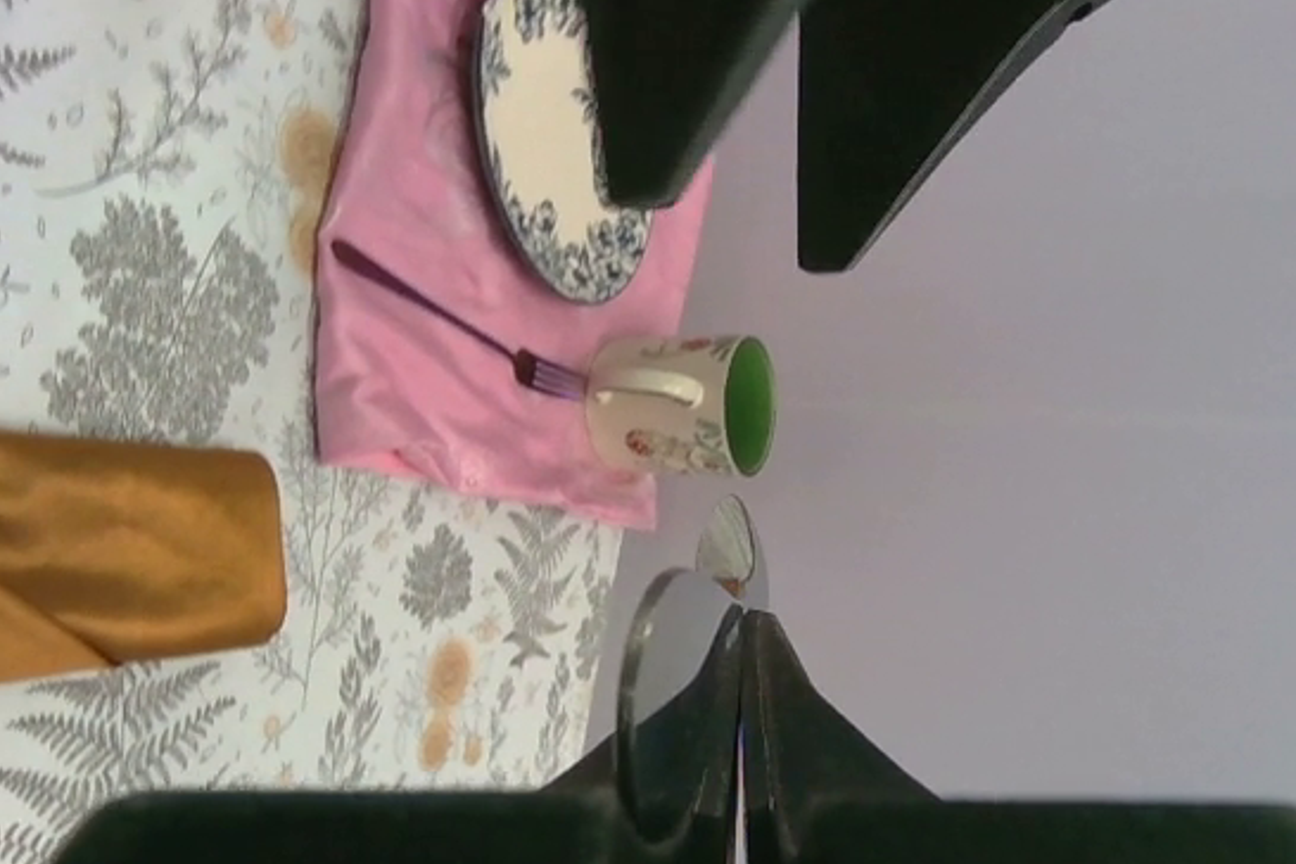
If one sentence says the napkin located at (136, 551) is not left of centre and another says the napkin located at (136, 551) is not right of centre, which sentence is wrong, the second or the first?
the first
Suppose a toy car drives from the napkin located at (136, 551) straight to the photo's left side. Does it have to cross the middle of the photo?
no
